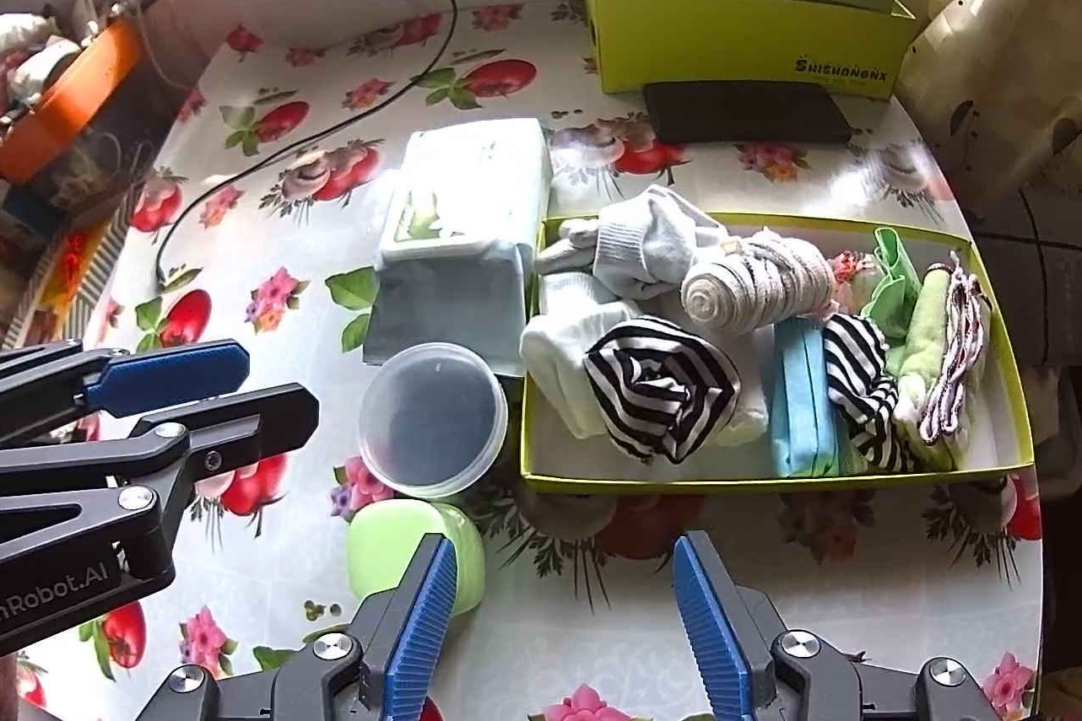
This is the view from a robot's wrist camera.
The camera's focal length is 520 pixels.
the black-and-white striped sock at (662, 387) width (real): 0.065 m.
closest between the yellow-green box at (648, 36) and the black-and-white striped sock at (662, 387): The black-and-white striped sock.
the white sock at (578, 310) observed depth: 0.242 m.
